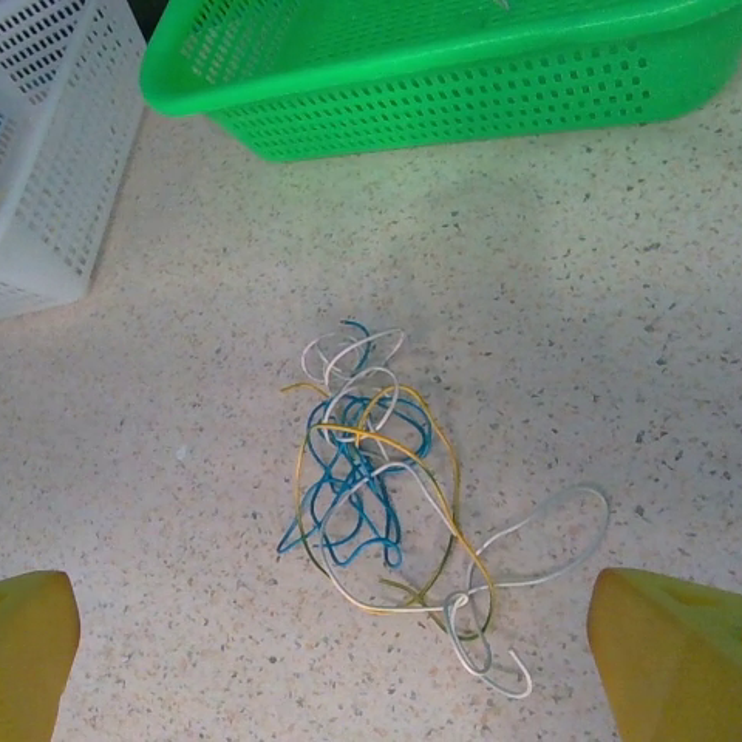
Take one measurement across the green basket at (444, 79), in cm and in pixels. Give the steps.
Physical size ~ 33.3 cm
Edges: (141, 81), (727, 81)
Apparent size = 727 - 141 = 586 px
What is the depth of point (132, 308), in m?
0.461
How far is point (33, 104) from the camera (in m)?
0.666
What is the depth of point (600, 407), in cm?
27.1
